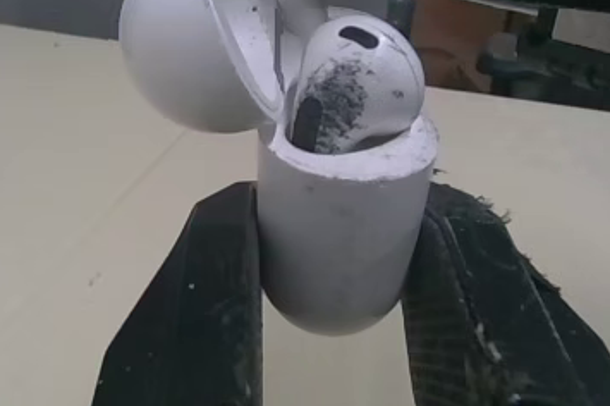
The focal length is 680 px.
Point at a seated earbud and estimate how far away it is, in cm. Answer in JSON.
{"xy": [354, 86], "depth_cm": 7.0}
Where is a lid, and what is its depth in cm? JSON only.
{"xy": [188, 19], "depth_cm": 7.0}
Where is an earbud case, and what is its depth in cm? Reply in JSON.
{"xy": [342, 234], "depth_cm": 7.3}
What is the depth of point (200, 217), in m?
0.080
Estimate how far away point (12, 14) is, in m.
0.855
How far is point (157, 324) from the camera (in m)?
0.065
